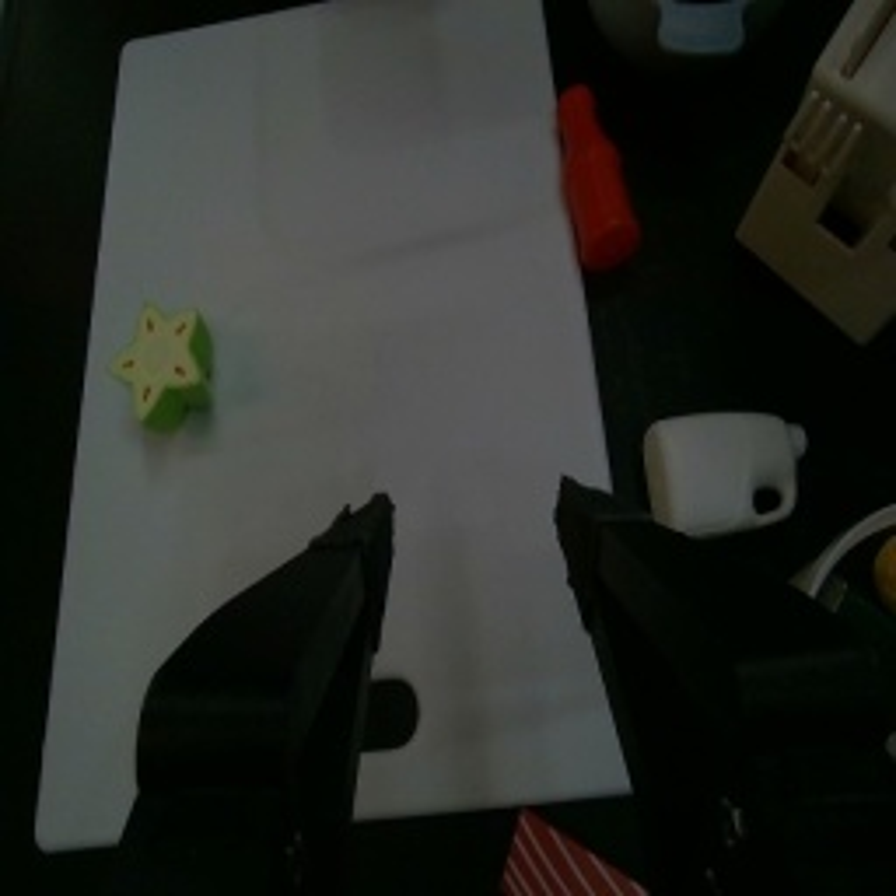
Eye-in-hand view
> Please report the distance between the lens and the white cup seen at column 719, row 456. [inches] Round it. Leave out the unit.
9
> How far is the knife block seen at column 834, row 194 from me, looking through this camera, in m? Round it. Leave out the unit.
0.25
